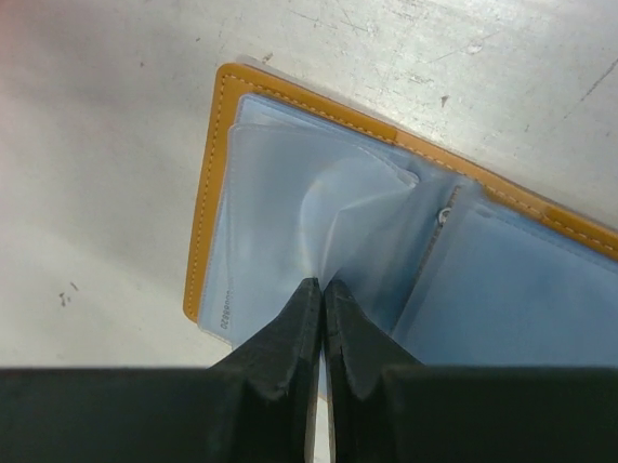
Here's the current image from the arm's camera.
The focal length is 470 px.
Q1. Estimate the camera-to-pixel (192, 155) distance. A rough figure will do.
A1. 17 centimetres.

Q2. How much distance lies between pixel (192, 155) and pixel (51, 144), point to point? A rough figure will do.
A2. 8 centimetres.

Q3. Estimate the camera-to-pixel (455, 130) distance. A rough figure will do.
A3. 12 centimetres.

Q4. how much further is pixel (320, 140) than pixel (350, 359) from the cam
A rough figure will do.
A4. 5 centimetres.

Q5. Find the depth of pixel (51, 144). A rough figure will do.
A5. 21 centimetres.

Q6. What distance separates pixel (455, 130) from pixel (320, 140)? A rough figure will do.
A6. 4 centimetres.

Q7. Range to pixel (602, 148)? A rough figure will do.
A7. 11 centimetres.

